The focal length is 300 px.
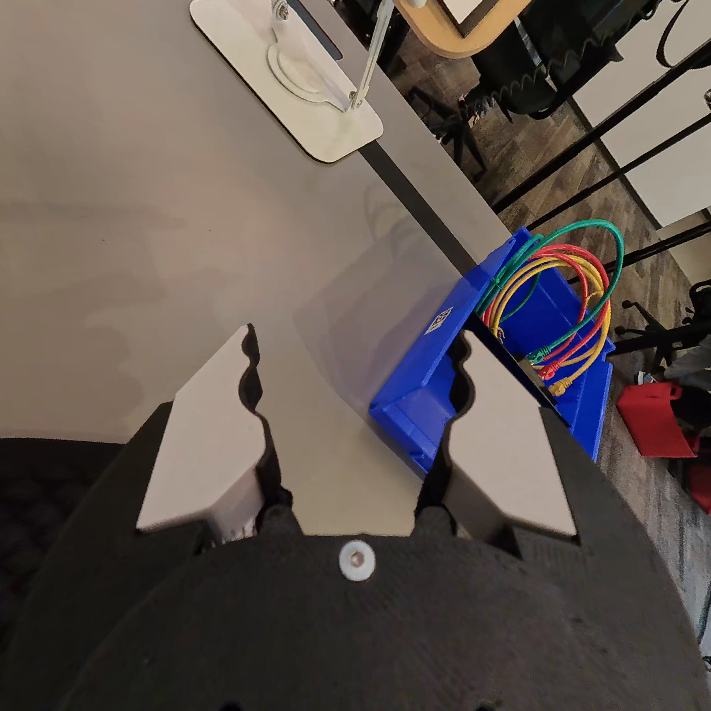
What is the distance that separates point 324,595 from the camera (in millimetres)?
46

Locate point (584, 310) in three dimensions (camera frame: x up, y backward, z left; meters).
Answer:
(0.057, -0.381, -0.293)

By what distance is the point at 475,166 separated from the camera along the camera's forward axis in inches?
77.59

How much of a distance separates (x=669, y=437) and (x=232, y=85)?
2757 millimetres

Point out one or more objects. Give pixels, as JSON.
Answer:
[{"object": "blue bin", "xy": [415, 388]}, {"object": "black switch", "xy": [519, 357]}]

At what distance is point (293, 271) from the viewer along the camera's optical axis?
1.048 ft

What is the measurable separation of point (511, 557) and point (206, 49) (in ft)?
1.693

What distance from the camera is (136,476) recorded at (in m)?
0.067

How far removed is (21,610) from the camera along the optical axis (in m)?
0.163

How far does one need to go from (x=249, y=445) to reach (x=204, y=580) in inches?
1.20

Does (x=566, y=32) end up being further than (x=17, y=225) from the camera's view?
Yes

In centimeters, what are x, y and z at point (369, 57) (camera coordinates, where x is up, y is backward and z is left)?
(33.5, -33.5, -1.6)

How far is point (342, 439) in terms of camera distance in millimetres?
296

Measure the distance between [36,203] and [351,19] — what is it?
7.803 ft

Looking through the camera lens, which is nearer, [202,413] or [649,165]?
[202,413]

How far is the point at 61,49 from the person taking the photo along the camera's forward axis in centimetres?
26.5

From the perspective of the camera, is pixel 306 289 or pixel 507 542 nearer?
pixel 507 542

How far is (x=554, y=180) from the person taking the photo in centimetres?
255.4
